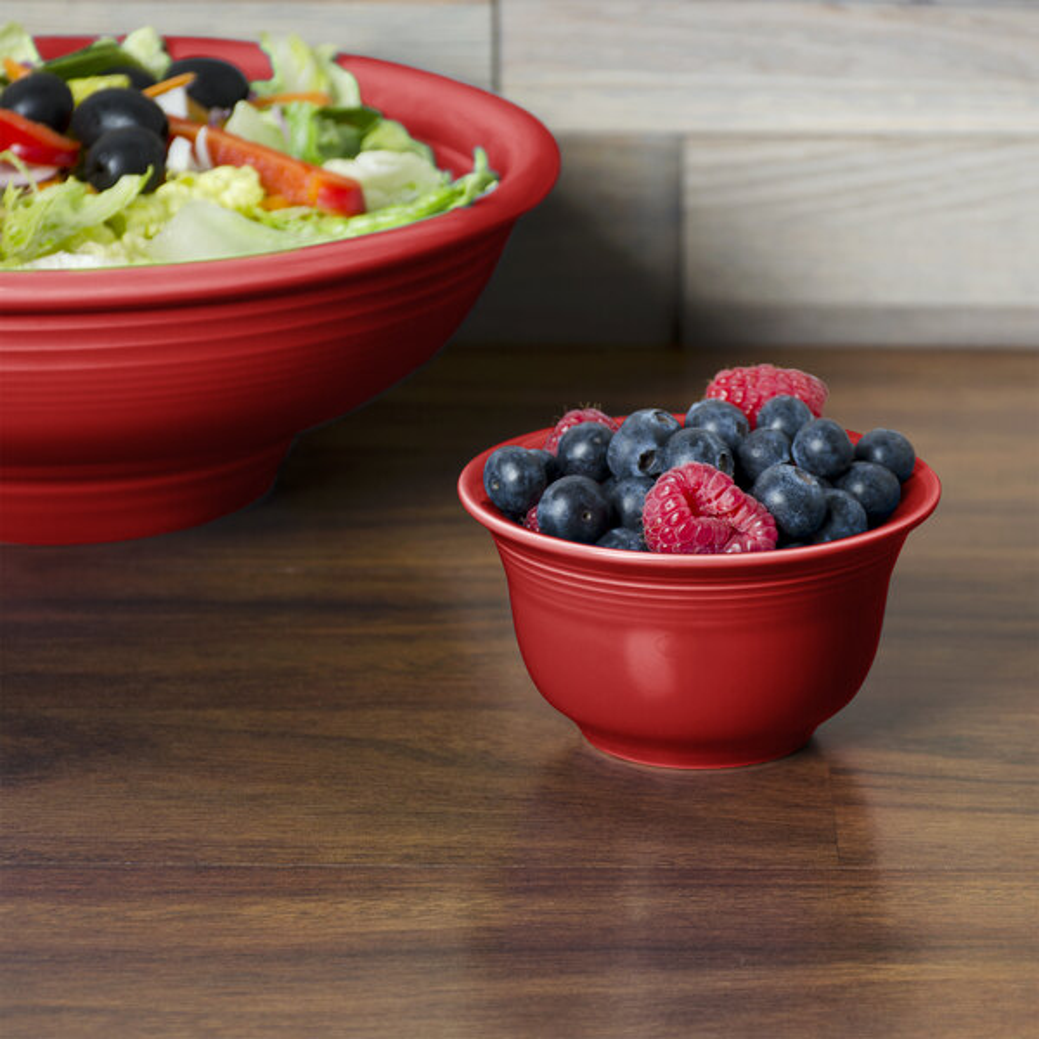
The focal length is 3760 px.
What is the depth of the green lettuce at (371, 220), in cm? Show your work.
Opposite edges: (284, 234), (493, 171)
Real size ≈ 5.4 cm
Size in pixels = sqrt((493 - 284)^2 + (234 - 171)^2) = 218 px
Depth = focal length * real size / size in pixels = 3760 * 5.4 / 218 = 93.1 cm
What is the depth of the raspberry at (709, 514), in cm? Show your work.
Opposite edges: (641, 518), (774, 518)
Real size ≈ 2.7 cm
Size in pixels = 774 - 641 = 133 px
Depth = focal length * real size / size in pixels = 3760 * 2.7 / 133 = 76.3 cm
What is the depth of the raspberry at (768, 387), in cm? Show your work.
Opposite edges: (705, 398), (825, 384)
Real size ≈ 2.6 cm
Size in pixels = sqrt((825 - 705)^2 + (398 - 384)^2) = 121 px
Depth = focal length * real size / size in pixels = 3760 * 2.6 / 121 = 80.8 cm
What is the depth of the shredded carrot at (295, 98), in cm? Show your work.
Opposite edges: (251, 100), (329, 98)
Real size ≈ 2.1 cm
Size in pixels = sqrt((329 - 251)^2 + (100 - 98)^2) = 78 px
Depth = focal length * real size / size in pixels = 3760 * 2.1 / 78 = 101.2 cm
